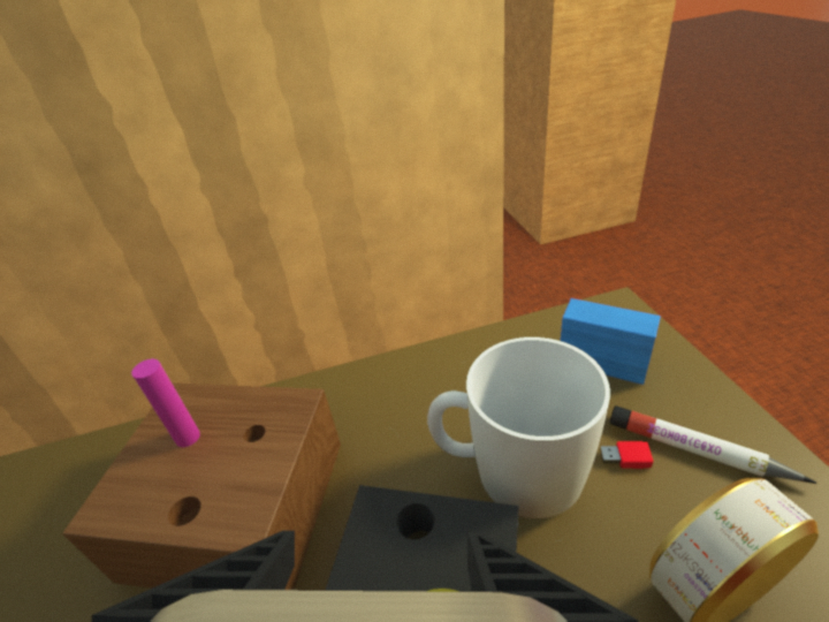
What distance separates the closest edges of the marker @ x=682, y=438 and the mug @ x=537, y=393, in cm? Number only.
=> 4
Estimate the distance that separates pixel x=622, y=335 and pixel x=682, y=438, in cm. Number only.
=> 9
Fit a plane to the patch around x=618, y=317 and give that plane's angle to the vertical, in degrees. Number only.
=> 90
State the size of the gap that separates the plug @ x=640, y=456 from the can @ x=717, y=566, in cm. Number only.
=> 6
